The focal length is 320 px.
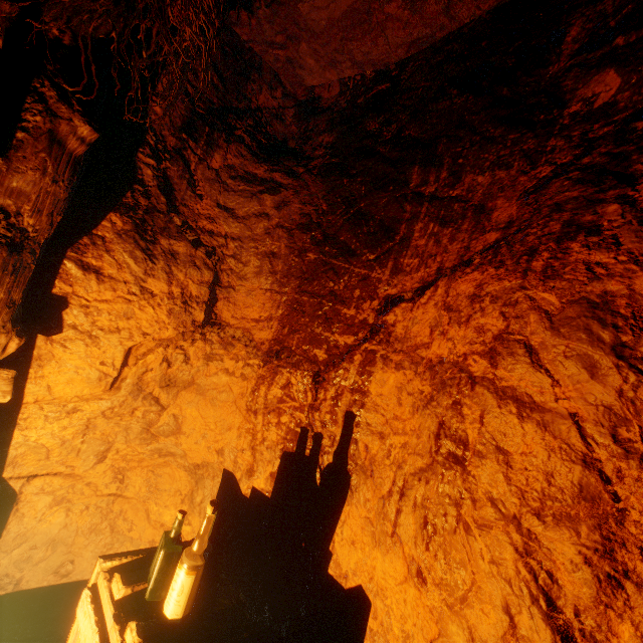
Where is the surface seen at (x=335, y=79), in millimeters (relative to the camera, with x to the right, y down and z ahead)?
(115, -2045, 2721)

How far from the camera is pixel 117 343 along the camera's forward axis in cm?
209

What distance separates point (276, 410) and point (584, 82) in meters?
2.40

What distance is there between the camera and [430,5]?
6.59ft

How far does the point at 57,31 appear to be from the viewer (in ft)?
4.18

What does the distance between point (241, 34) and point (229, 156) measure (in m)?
0.96

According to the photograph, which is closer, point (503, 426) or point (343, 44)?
point (503, 426)

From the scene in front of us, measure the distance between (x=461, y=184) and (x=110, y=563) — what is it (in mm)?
2688

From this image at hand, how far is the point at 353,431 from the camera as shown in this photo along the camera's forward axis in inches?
74.2

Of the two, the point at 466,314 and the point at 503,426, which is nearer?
the point at 503,426

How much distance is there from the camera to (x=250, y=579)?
81.4 inches

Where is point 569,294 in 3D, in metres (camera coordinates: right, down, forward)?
(0.88, -0.09, 1.14)

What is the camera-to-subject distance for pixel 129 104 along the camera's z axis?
6.94 feet

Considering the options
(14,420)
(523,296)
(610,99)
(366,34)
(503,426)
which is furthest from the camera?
(366,34)

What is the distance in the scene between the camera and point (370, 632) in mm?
1456

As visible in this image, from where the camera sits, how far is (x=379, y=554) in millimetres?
1516

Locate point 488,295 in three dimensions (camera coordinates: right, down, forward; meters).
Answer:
(0.72, -0.11, 1.38)

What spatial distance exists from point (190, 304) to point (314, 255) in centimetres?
99

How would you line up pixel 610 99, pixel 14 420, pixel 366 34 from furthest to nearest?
pixel 366 34, pixel 14 420, pixel 610 99

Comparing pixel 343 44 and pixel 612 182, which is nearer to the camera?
pixel 612 182

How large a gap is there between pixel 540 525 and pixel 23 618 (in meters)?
3.29

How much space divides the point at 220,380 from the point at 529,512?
209cm

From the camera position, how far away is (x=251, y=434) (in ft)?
7.55
